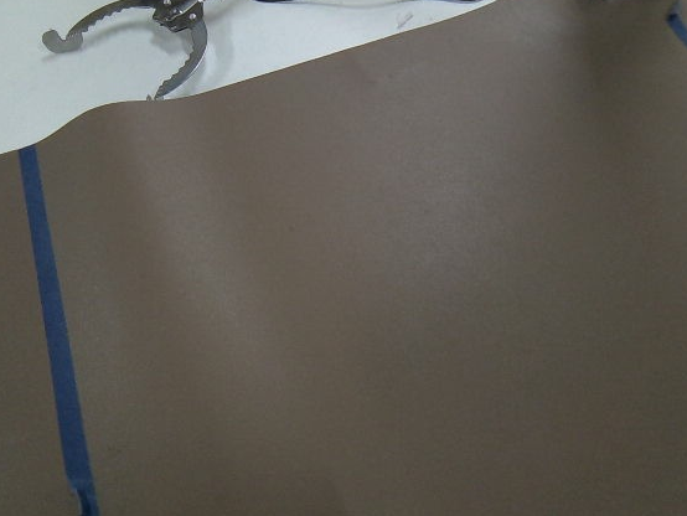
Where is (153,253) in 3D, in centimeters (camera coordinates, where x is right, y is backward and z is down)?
(-9.6, -29.2, -0.2)

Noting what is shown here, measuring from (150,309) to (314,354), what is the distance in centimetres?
8.2

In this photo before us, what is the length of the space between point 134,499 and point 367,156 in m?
0.203

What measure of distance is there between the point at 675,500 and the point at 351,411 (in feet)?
0.430

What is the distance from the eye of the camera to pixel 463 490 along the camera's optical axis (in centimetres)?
22.7

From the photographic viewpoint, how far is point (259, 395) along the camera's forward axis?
0.823ft

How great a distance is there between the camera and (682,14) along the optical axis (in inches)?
14.85

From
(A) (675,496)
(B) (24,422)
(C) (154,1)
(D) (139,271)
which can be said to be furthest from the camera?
(C) (154,1)

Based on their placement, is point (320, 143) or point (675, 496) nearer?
point (675, 496)

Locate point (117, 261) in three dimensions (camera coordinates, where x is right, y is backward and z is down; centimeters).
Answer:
(-11.4, -29.0, 0.2)

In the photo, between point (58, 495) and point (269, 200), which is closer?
point (58, 495)

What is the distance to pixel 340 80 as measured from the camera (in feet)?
1.168

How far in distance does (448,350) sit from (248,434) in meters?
0.094

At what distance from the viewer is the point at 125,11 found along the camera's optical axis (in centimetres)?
56.5

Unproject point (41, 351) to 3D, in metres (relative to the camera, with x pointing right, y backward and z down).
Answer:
(-0.139, -0.266, 0.043)

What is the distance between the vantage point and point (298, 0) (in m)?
0.571

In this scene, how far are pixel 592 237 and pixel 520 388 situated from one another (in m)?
0.091

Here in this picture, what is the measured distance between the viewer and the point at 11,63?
21.06 inches

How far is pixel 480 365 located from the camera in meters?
0.255

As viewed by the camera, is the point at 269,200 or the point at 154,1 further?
the point at 154,1

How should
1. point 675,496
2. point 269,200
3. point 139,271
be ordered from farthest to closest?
point 269,200 → point 139,271 → point 675,496

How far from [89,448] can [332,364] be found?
108 mm

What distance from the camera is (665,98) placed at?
33.7cm
